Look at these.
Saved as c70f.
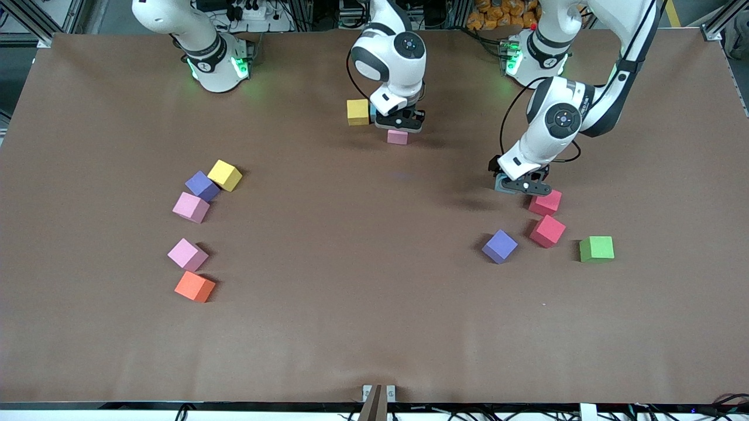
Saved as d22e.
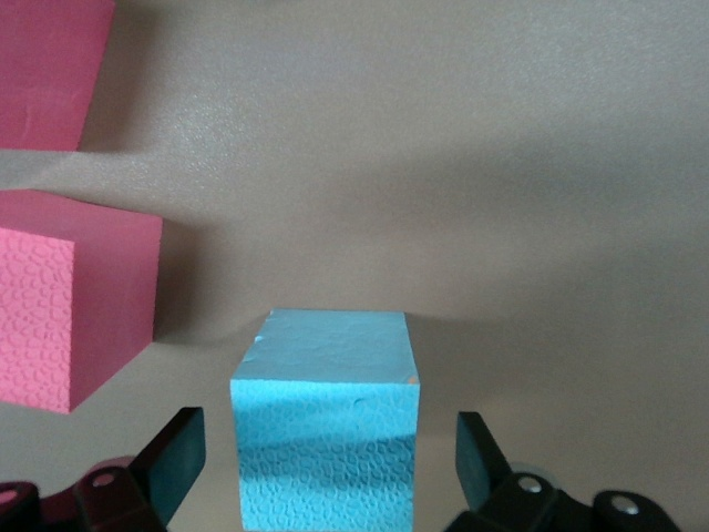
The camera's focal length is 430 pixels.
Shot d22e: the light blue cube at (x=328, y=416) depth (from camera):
5 inches
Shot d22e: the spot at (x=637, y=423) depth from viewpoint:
8 inches
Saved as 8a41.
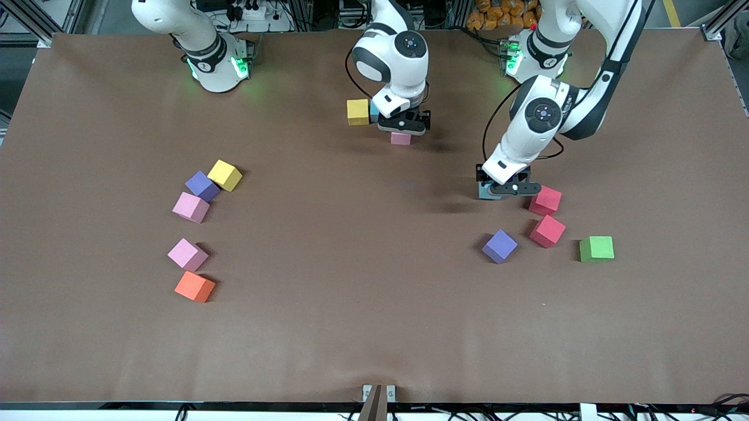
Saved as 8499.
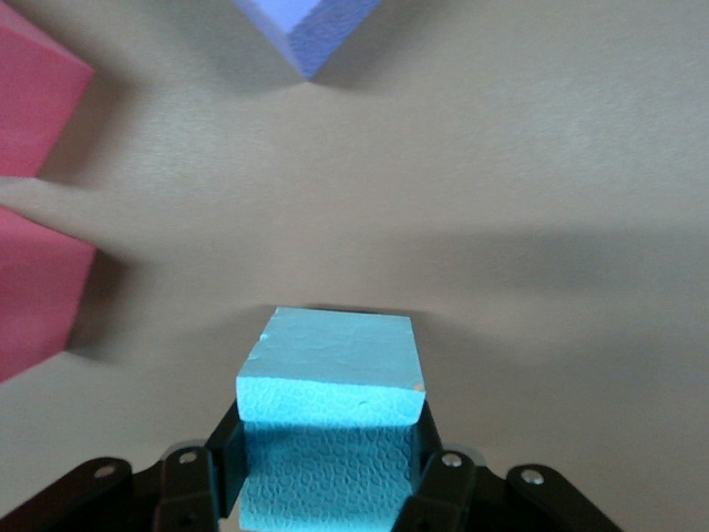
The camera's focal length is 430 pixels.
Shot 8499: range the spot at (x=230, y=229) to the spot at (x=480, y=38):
6 inches
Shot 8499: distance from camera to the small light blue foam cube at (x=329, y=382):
5 inches
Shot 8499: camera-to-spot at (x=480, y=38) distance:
7 inches
